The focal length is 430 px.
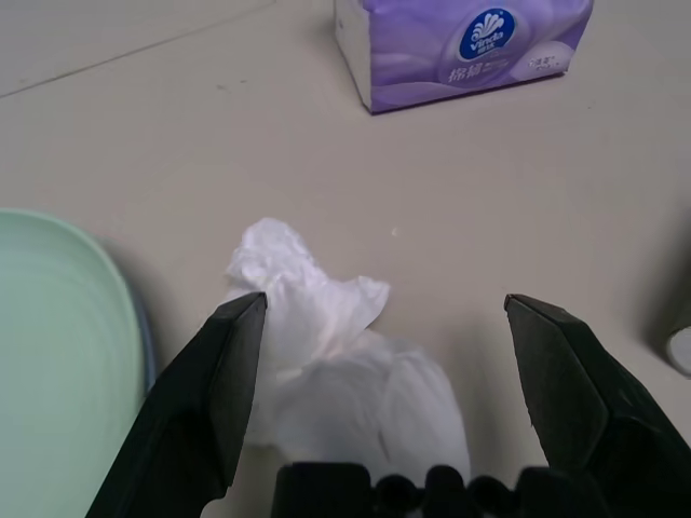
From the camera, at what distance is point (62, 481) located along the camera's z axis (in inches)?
5.26

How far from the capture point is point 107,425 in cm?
14.1

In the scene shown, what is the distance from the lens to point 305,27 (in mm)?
296

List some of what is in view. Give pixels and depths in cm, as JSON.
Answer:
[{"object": "crumpled tissue", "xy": [334, 372], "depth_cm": 13.8}]

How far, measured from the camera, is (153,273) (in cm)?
19.0

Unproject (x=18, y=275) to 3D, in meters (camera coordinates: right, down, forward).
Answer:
(-0.131, 0.006, 0.168)

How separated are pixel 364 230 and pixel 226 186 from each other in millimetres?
77

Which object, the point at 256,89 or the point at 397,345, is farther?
the point at 256,89

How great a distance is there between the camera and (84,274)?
15.7cm

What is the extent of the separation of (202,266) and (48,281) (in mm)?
58

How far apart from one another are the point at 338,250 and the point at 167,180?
103 millimetres

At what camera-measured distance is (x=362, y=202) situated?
204 mm

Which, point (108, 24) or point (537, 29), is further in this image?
point (108, 24)

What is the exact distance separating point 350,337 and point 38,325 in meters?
0.118

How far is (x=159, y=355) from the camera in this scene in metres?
0.167

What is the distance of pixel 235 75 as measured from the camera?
0.887 feet

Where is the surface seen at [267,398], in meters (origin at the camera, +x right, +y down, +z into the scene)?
(-0.025, 0.044, 0.135)

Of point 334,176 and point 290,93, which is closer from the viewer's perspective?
point 334,176
